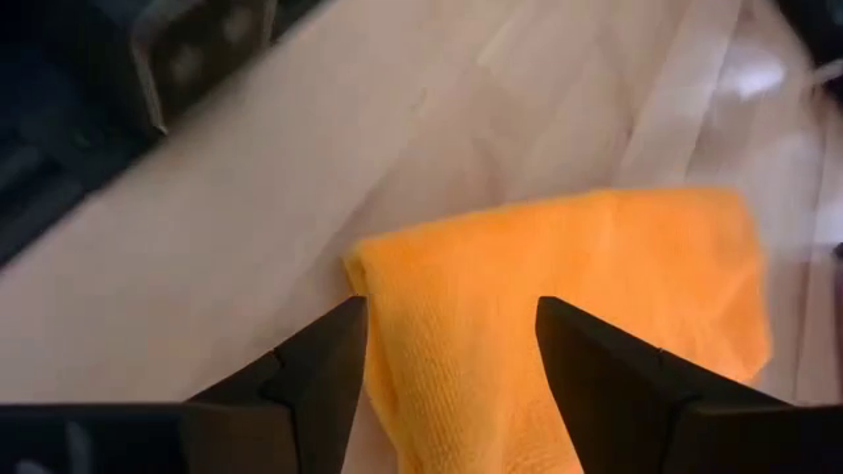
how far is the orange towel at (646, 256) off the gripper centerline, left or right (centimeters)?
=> 9.3 cm right
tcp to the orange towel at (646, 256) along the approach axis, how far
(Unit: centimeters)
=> 8.5 cm
